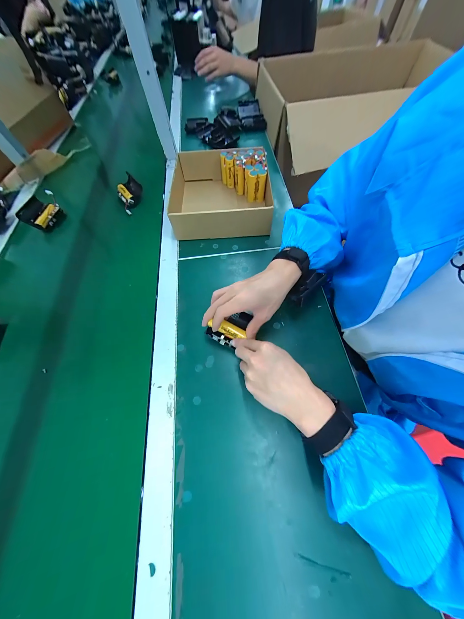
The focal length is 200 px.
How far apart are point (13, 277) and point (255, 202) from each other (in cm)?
68.5

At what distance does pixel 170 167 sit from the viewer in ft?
2.090

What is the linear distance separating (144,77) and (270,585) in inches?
37.69

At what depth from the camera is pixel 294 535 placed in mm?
256

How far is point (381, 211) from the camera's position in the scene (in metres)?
0.239

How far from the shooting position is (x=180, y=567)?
9.80 inches

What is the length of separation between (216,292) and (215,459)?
0.815ft

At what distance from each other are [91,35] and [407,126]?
235.7cm

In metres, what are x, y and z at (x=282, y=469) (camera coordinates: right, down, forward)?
(0.072, 0.227, 0.288)

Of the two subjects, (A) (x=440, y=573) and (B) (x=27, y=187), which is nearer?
(A) (x=440, y=573)

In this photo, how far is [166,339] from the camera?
379 mm

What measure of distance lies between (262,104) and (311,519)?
1187 millimetres

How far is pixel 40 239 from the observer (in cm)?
57.9

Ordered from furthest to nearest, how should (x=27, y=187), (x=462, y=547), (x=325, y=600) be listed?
(x=27, y=187), (x=325, y=600), (x=462, y=547)

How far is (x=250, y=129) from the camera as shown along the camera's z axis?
0.709 metres

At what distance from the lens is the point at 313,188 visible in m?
0.354

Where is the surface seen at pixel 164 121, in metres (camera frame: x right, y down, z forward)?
(-0.187, -0.514, 0.555)

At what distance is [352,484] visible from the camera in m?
0.191

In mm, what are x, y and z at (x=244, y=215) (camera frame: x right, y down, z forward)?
(27, -201, 433)

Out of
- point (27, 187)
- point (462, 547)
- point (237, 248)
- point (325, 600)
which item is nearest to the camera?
point (462, 547)

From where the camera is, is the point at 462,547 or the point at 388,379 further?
the point at 388,379

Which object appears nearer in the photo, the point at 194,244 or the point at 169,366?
the point at 169,366

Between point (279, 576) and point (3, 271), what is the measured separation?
84.3cm
